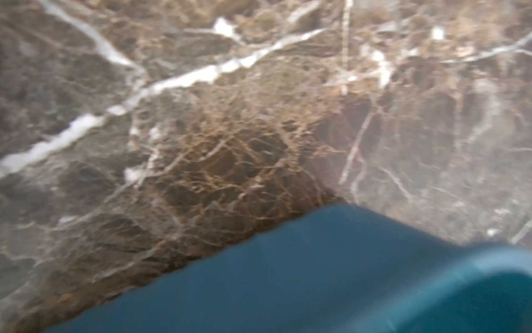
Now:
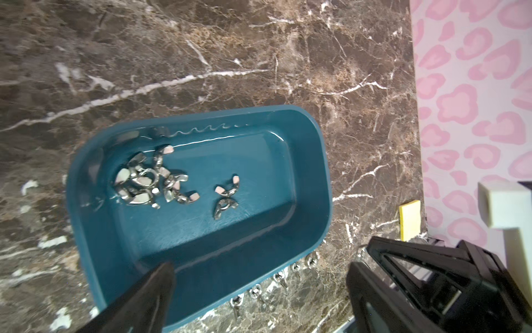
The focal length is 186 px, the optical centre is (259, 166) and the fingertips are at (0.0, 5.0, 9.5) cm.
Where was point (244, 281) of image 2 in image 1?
out of view
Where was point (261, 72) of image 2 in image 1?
[301, 43]
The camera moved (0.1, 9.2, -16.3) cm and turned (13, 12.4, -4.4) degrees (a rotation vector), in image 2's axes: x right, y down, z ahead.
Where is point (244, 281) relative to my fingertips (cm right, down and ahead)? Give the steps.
Match in image 1: out of view, so can't triangulate
Depth by eye ≈ 19.8 cm
Right of the camera ≈ -1.6 cm
Down from the camera ≈ 11.5 cm
From the fingertips = (right, down, depth) - fingertips = (-1.6, 11.5, 19.8) - (0.0, 5.0, 9.5) = (-1.6, 6.5, 10.3) cm
Between the fingers? no
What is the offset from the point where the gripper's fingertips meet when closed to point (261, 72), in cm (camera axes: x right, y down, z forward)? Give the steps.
Match in image 1: (301, 43)
Lens distortion: small, but non-square pixels can throw off triangulation
Depth by eye ≈ 26.6 cm
Right of the camera ≈ 0.2 cm
Down from the camera ≈ -12.5 cm
From the fingertips = (right, down, depth) - fingertips = (0.2, -12.5, 26.6) - (0.0, 5.0, 9.5) = (0.2, -17.5, 17.1) cm
Between the fingers? no
